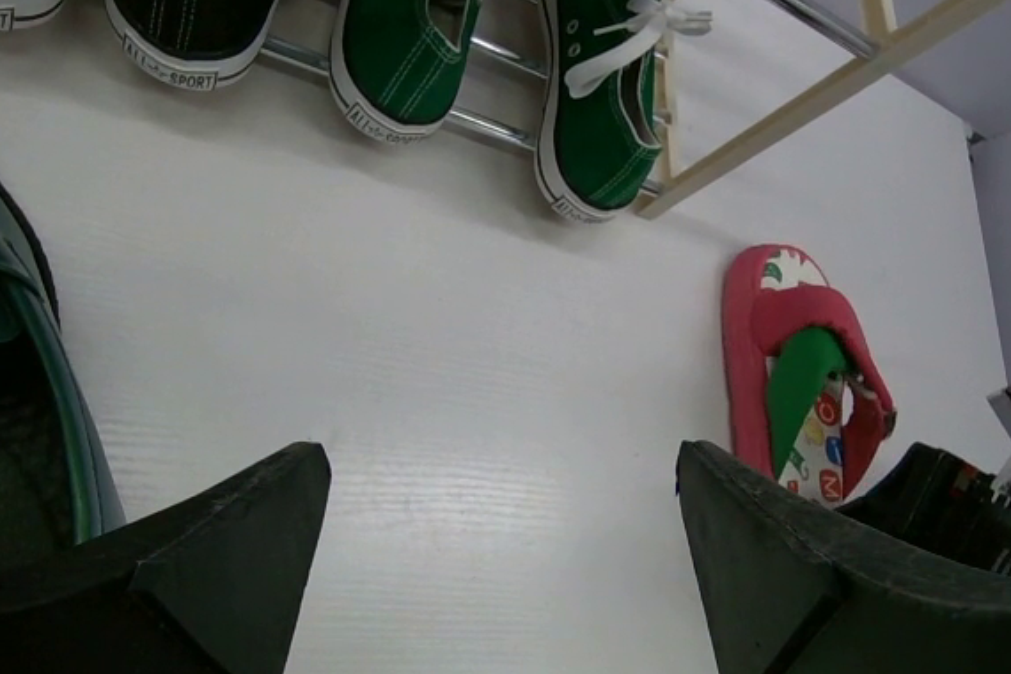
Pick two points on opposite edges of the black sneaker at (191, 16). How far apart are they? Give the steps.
Actual size ~ 6.6 cm
Edge pixels: (109, 16), (270, 16)
Apparent size = 270 - 109 = 161 px
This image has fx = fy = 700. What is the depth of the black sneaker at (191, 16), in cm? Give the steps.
Distance from the camera = focal length * actual size / apparent size = 700 * 6.6 / 161 = 28.7 cm
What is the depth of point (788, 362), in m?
0.477
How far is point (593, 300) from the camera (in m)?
0.461
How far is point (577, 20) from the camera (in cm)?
41.7
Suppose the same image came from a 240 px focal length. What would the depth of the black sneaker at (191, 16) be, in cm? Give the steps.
Distance from the camera = focal length * actual size / apparent size = 240 * 6.6 / 161 = 9.8 cm
